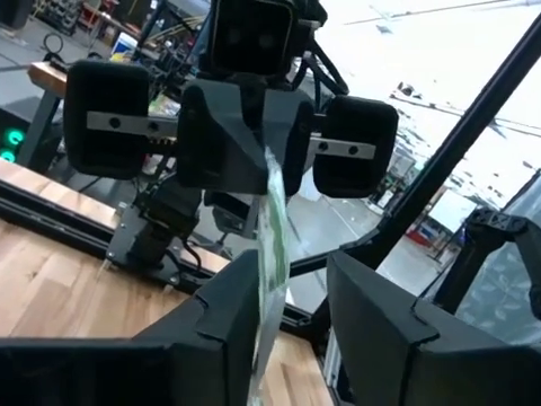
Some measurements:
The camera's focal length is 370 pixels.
Seen from the camera, pixel <276, 72> lies at a depth of 0.8 ft.
The camera is separated from pixel <97, 29> by 14.6 ft.
Between pixel <321, 328> and pixel <416, 130>, the distance is 13.8 ft.
Seen from the camera, of pixel <321, 328> and pixel <1, 26> the further one is pixel <1, 26>.
The Euclidean distance from pixel <276, 72> to pixel <41, 49> measures 17.4 ft.
